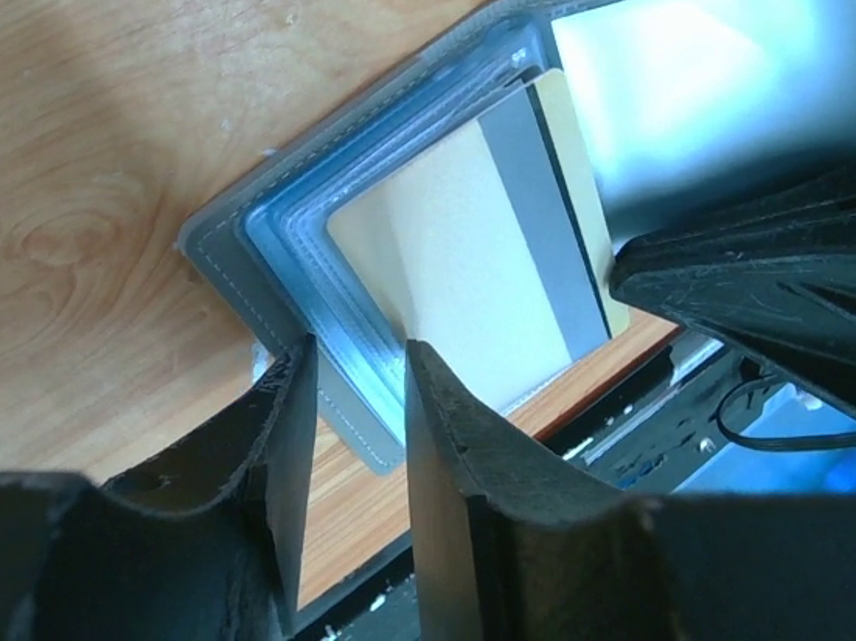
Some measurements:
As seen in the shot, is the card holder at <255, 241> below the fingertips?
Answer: No.
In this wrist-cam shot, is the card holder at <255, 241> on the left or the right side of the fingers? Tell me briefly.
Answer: I'm going with left.
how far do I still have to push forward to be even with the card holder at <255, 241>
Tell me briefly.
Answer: Roughly 0.5 cm ahead of the tips.
